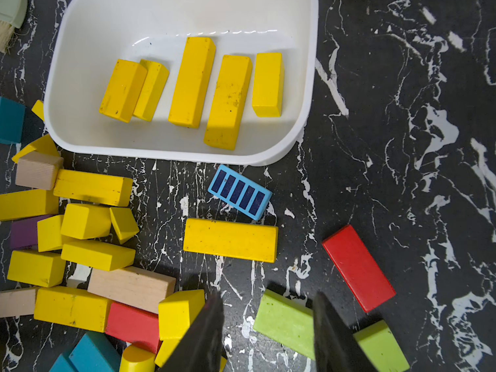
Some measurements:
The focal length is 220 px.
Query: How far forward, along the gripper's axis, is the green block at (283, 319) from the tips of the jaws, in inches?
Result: The green block at (283, 319) is 2.2 inches ahead.
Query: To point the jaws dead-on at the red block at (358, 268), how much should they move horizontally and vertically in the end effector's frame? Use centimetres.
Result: The alignment correction needed for the red block at (358, 268) in the end effector's frame is 7.4 centimetres to the right and 5.6 centimetres down.
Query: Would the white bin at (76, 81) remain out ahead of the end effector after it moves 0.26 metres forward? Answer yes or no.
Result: No
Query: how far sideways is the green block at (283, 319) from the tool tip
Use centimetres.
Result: I'd say 1.2 centimetres to the right.
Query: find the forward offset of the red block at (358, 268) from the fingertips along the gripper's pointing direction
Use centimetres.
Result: Around 7.1 centimetres to go.
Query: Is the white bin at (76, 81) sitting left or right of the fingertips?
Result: I'd say left.
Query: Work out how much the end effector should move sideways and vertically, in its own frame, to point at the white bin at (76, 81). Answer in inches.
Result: It's 7.8 inches to the left and 2.8 inches up in the gripper's frame.
